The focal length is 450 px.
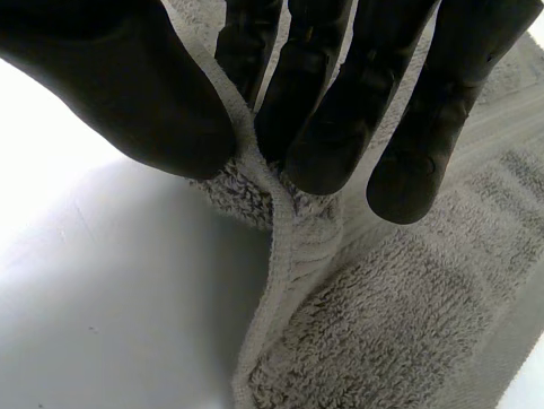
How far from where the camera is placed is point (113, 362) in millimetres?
160

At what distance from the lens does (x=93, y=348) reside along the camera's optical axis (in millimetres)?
160

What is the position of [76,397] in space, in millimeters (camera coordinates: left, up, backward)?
(69, -67, -151)

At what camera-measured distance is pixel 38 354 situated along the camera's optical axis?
15.3cm

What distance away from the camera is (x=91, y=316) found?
165 mm

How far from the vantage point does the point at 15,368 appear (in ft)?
0.489

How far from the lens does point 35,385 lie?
148mm

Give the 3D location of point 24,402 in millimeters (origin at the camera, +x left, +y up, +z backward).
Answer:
(84, -67, -145)

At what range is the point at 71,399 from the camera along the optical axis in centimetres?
15.0

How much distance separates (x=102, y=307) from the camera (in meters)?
0.168

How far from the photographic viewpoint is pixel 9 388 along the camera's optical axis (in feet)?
0.478

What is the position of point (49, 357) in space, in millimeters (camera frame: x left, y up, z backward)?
(80, -55, -154)
